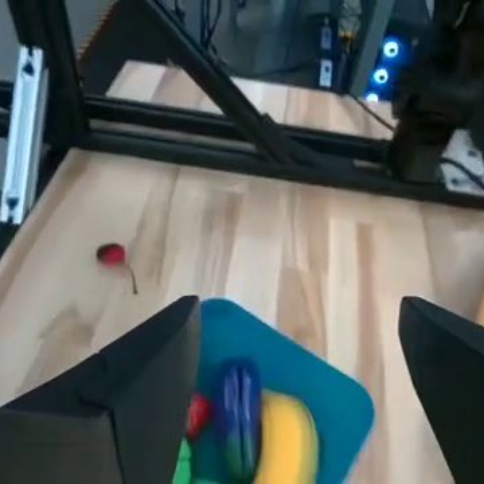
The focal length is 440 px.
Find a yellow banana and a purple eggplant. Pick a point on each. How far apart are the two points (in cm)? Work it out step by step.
Yellow banana: pixel (289, 434), depth ≈ 26.7 cm
Purple eggplant: pixel (238, 381), depth ≈ 27.9 cm
Gap across the image ≈ 4.3 cm
Depth gap = 27.9 - 26.7 = 1.2 cm
Total distance = sqrt(gap across the image^2 + depth gap^2) = sqrt(4.3^2 + 1.2^2) = 4.5 cm
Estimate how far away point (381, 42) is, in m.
1.580
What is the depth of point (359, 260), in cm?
40.3
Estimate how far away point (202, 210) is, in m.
0.419
